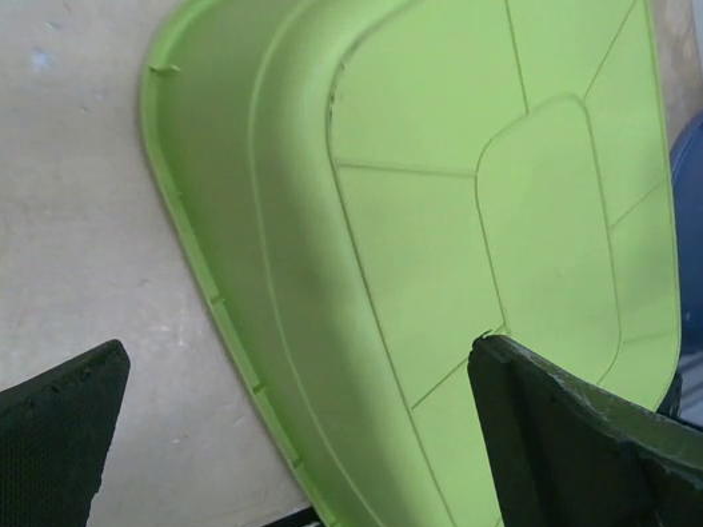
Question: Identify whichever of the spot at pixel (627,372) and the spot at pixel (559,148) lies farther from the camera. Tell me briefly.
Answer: The spot at pixel (627,372) is deeper.

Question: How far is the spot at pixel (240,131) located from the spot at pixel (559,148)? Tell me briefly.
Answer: Around 151 millimeters, point to point.

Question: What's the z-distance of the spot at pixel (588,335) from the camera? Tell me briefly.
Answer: Looks like 308 millimeters.

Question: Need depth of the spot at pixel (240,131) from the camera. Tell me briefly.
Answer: The depth is 192 millimeters.

